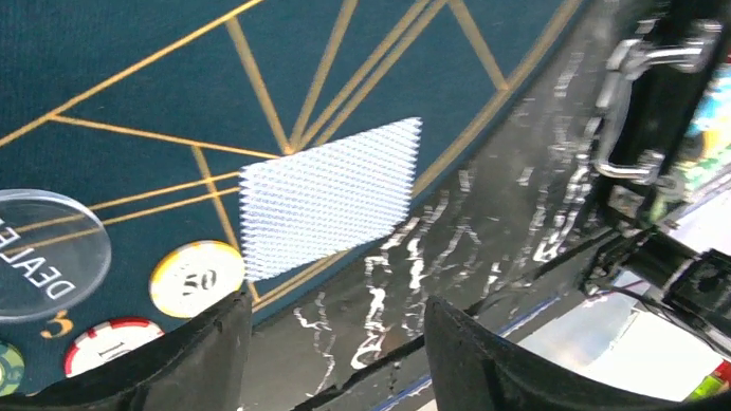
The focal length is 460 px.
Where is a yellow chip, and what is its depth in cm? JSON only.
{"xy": [200, 274], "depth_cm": 19.6}
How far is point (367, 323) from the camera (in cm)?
31.8
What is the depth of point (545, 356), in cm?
69.4
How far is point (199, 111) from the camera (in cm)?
15.3
